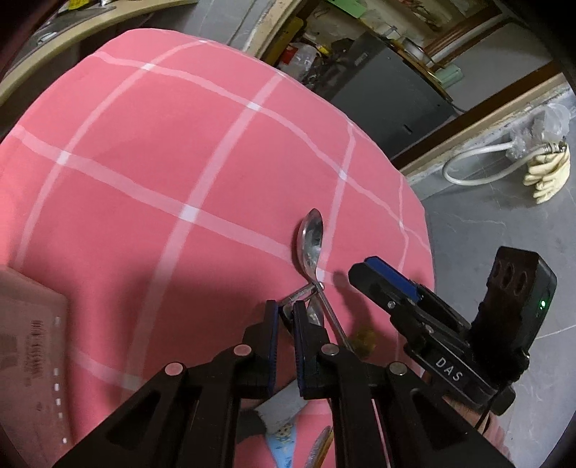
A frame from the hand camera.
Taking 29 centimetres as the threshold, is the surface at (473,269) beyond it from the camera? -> Yes.
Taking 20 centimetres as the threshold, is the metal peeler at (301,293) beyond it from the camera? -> No.
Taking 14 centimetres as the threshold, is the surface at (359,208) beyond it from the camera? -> Yes.
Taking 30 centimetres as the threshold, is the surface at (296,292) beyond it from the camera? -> No.
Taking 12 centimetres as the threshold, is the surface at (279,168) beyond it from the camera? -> Yes.
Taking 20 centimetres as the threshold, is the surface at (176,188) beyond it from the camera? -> No.
